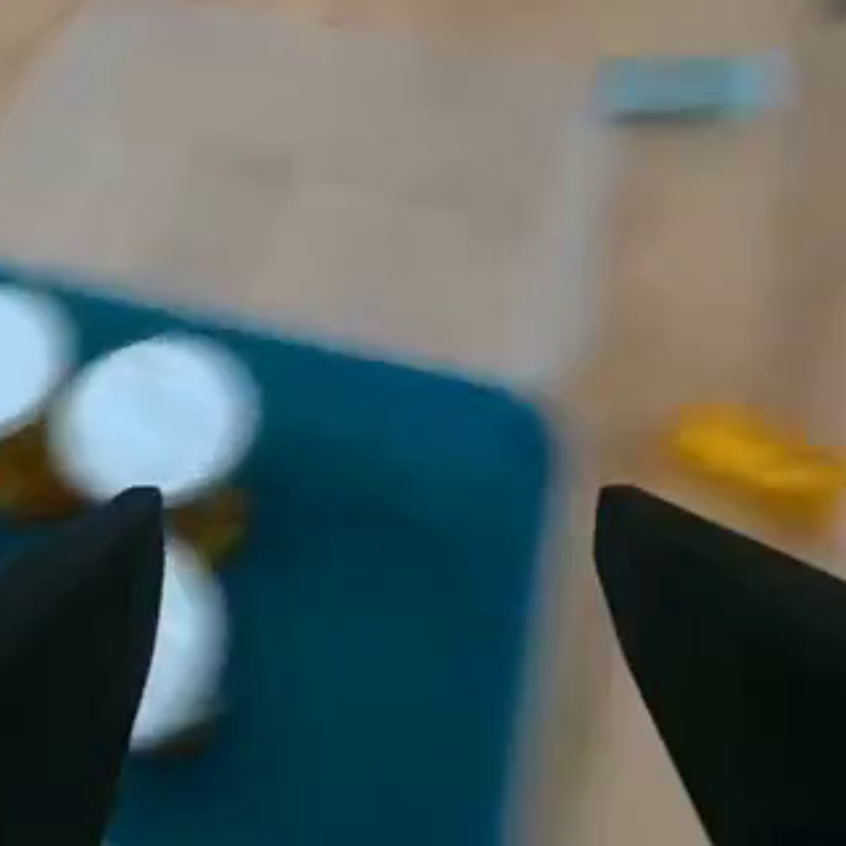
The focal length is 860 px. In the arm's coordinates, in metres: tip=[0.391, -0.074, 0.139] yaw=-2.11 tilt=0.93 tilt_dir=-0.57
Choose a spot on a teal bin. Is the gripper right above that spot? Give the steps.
Teal bin: pixel (409, 554)
Spot straight below the gripper: (329, 748)
Offset right in the picture ~ 0.025 m
Offset up in the picture ~ 0.055 m
Picture right, in the arm's axes = (cos(yaw), sin(yaw)) = (cos(-2.11), sin(-2.11)) = (-0.513, -0.858)
Picture up, in the arm's axes = (-sin(yaw), cos(yaw)) = (0.858, -0.513)
Move = offset right * picture right + offset up * picture up = 0.025 * (-0.513, -0.858) + 0.055 * (0.858, -0.513) = (0.034, -0.050) m
New position = tip + move = (0.391, -0.074) + (0.034, -0.050) = (0.425, -0.124) m
Distance to move = sqrt(0.034**2 + (-0.050)**2) = 0.060 m
Lined up (within 0.02 m)? 0.060 >= 0.02, so no
